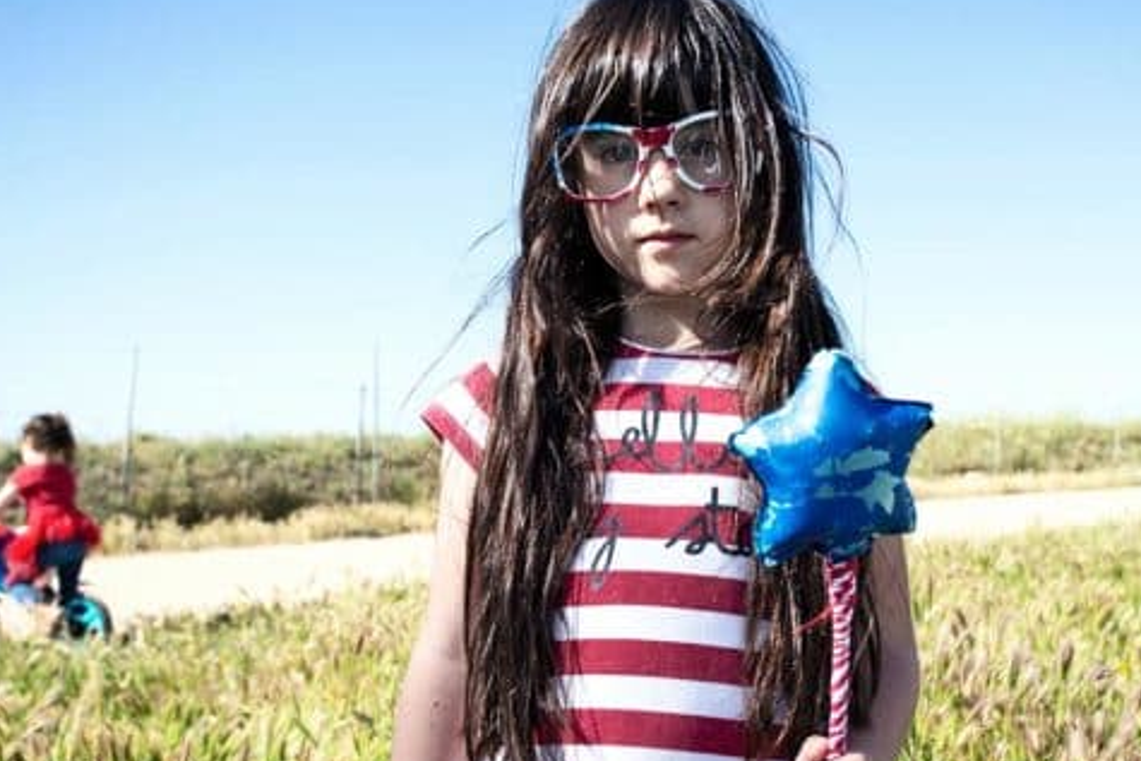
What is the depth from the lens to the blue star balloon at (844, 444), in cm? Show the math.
Edge pixels: (832, 348), (830, 559)
Actual size across the line of sight ≈ 22.9 cm
Size in the image = sqrt((832 - 830)^2 + (559 - 348)^2) = 211 px
Focal length ≈ 1410 px
Depth = focal length * actual size / size in the image = 1410 * 22.9 / 211 = 153.0 cm
